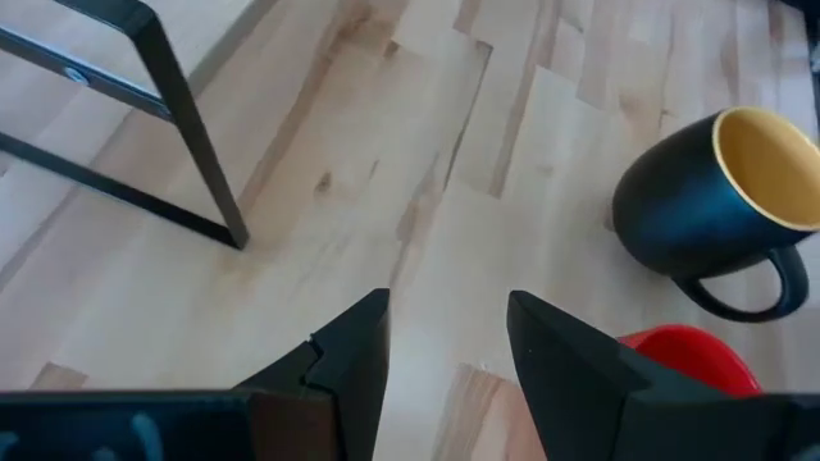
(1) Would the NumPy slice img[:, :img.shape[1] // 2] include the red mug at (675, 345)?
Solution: no
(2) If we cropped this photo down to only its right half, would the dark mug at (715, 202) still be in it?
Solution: yes
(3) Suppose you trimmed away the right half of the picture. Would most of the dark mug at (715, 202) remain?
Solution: no
